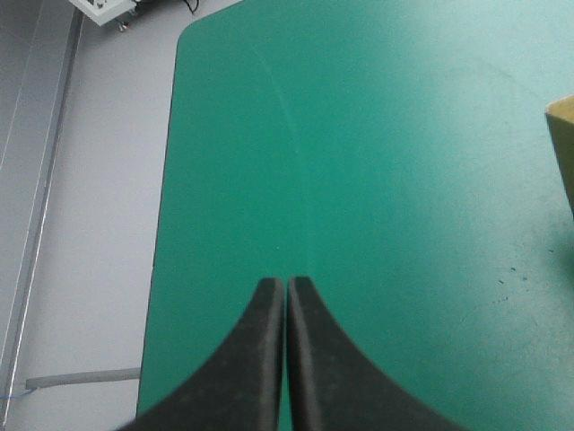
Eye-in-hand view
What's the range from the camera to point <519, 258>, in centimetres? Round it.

36

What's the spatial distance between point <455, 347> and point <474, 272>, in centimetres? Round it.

6

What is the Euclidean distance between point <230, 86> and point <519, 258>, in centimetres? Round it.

42

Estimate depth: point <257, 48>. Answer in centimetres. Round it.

62

